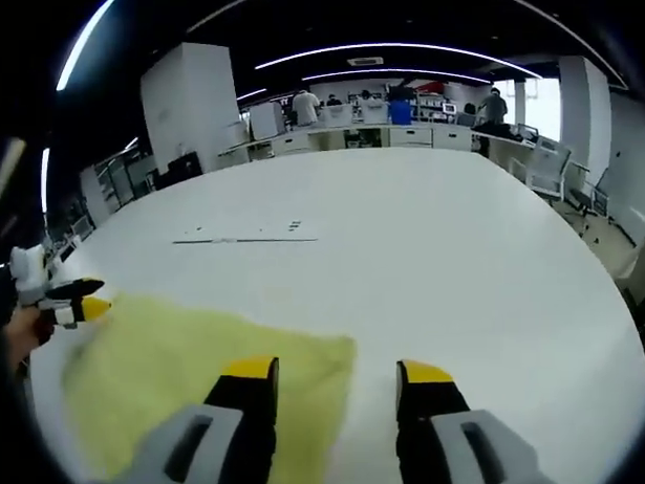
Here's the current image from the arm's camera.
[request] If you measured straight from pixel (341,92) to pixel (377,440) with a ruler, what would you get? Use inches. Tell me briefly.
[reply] Estimated: 251.1 in.
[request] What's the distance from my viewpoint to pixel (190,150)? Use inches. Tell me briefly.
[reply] Roughly 85.9 in.
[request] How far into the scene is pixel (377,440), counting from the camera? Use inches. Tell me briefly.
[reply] Around 3.3 in.
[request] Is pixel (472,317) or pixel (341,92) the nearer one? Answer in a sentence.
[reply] The closer one is pixel (472,317).
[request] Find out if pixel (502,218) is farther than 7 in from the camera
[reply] yep
